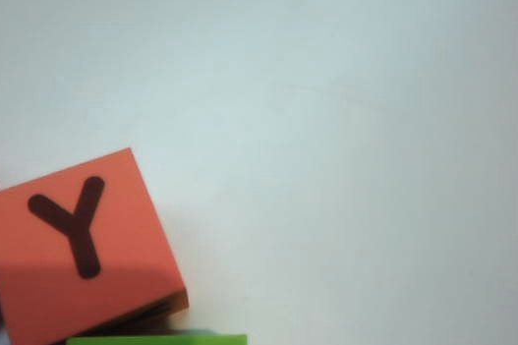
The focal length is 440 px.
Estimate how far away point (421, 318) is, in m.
0.180
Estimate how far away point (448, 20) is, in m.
0.231
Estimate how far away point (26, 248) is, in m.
0.132
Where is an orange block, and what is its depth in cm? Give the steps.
Pixel: (81, 258)
Edges: (50, 174), (101, 327)
Apparent span = √((101 - 50)² + (327 - 174)²) = 161 px
Real span ≈ 5.0 cm
Depth = focal length × real span / apparent span = 440 × 5.0 / 161 = 13.7 cm
